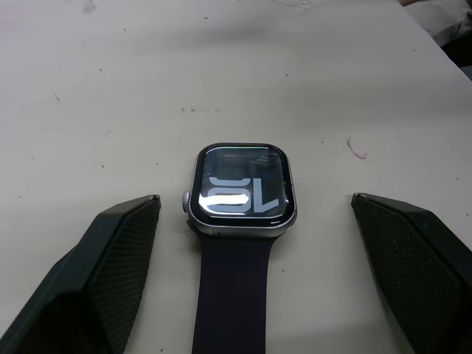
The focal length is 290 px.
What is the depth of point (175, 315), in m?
0.083
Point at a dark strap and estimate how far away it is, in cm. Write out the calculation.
Position in the image: (230, 322)
Edges: (199, 294), (265, 297)
Size in the image = √((265 − 199)² + (297 − 294)²) = 66 px
Real size ≈ 1.9 cm
Distance from the camera = focal length × real size ÷ size in the image = 290 × 1.9 ÷ 66 = 8.3 cm
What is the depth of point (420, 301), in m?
0.067
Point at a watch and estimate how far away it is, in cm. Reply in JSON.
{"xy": [240, 204], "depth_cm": 9.1}
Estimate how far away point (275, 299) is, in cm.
8.5
